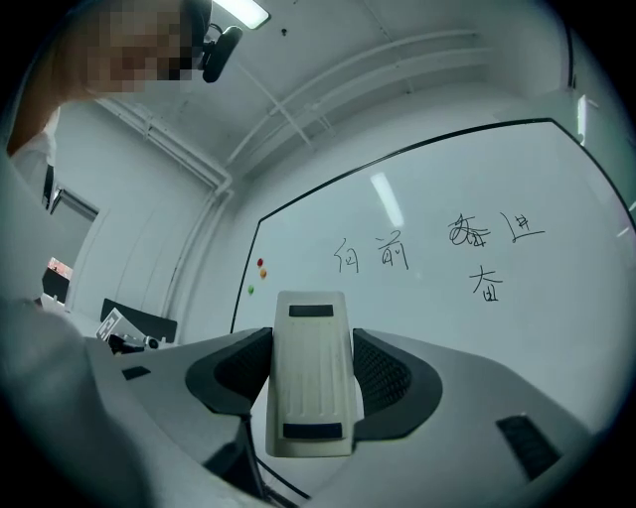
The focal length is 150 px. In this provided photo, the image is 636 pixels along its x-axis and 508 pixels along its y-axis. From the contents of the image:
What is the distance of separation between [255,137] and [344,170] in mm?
1701

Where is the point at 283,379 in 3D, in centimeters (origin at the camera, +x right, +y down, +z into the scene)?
(-2.0, 7.5, 7.3)

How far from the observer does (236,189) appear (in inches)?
83.56

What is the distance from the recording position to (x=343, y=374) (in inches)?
2.94

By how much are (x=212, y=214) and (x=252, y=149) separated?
1074mm

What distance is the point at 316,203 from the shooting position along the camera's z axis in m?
0.462

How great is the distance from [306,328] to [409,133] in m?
1.368

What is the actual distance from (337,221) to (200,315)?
192.1cm

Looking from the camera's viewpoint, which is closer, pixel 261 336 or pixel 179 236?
pixel 261 336

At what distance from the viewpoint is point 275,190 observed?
154.3 centimetres

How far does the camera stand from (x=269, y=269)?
18.98 inches

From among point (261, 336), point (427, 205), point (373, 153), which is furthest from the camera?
point (373, 153)

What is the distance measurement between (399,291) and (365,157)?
106.3 cm

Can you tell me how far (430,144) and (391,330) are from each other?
1.451 ft

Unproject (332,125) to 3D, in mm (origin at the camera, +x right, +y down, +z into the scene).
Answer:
(198, -1646, 1570)

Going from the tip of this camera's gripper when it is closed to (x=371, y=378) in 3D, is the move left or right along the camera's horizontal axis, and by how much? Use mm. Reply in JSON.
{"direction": "right", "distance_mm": 36}

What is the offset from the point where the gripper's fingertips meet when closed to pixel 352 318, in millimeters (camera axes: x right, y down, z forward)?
(71, 65, 150)

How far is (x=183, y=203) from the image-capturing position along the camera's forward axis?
4.720 feet

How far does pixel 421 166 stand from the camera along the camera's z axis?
27.7 cm

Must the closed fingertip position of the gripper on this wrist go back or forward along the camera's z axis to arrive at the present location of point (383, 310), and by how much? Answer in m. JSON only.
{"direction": "forward", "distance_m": 0.124}

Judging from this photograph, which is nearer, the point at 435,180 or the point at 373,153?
the point at 435,180

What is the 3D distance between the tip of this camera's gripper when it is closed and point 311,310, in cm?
1.9

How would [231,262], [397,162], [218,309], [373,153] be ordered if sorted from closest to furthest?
[397,162], [373,153], [218,309], [231,262]

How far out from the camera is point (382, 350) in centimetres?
6.2

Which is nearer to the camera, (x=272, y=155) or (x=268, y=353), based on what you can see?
(x=268, y=353)

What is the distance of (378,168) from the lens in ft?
1.175

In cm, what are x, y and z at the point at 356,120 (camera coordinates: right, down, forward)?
(43.4, -147.5, 130.6)
